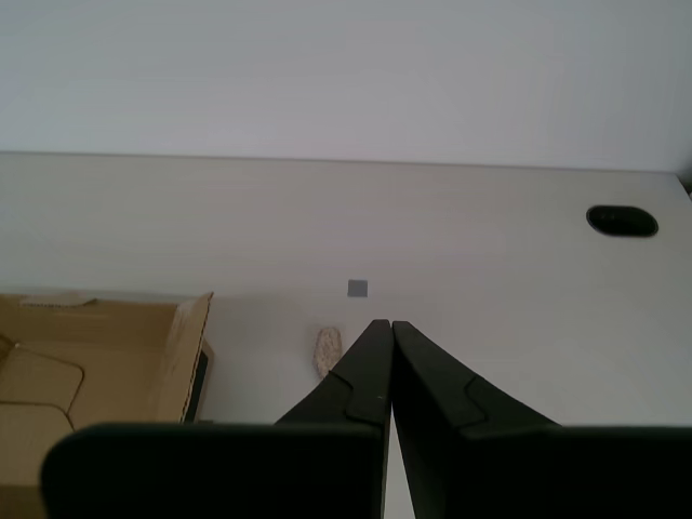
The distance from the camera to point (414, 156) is 65.4cm.
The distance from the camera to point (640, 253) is 56.9cm.
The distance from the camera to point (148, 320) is 41.2cm.
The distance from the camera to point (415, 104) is 58.9cm.
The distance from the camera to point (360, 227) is 58.9cm.
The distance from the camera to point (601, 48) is 52.4cm.
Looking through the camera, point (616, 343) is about 49.2cm away.
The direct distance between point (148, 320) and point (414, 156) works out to 44.4cm.
